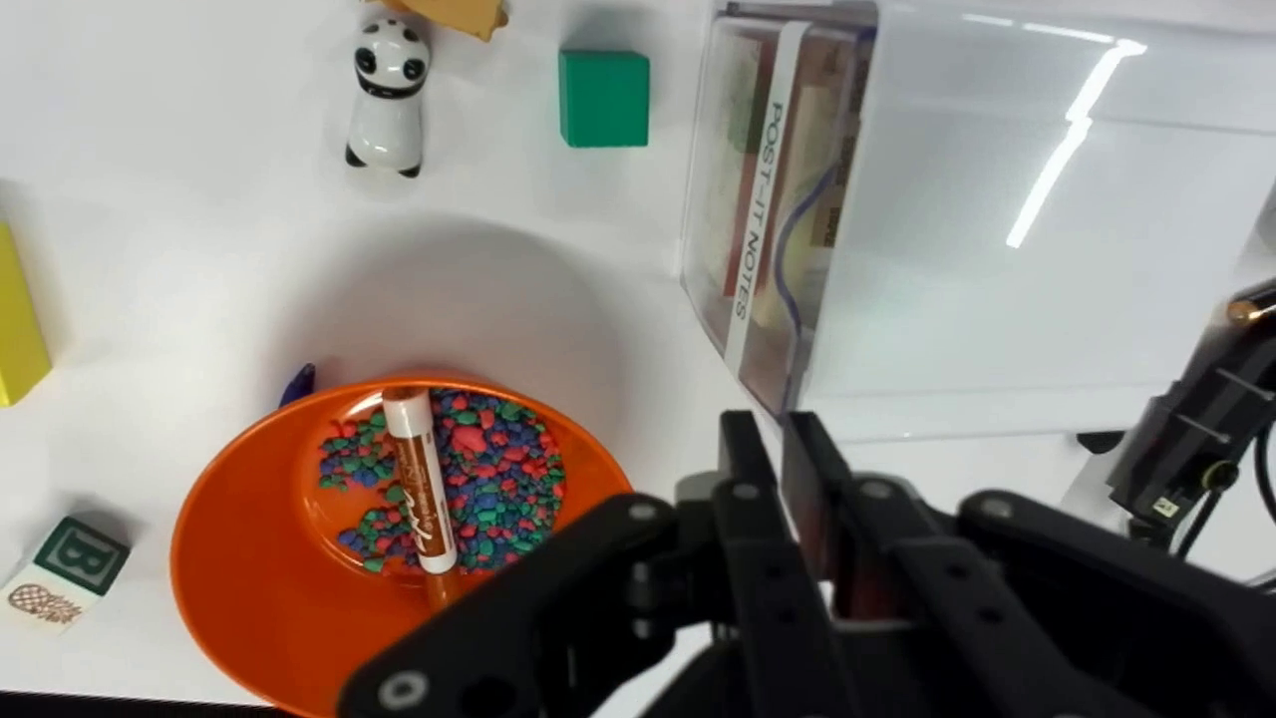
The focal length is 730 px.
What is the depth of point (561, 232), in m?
0.310
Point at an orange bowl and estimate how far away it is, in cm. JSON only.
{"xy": [248, 558], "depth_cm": 30.7}
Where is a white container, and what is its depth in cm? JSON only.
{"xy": [1027, 230], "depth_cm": 19.3}
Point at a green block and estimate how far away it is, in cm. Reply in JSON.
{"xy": [604, 100], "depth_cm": 26.1}
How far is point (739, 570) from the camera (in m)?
0.098
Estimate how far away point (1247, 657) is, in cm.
9.0
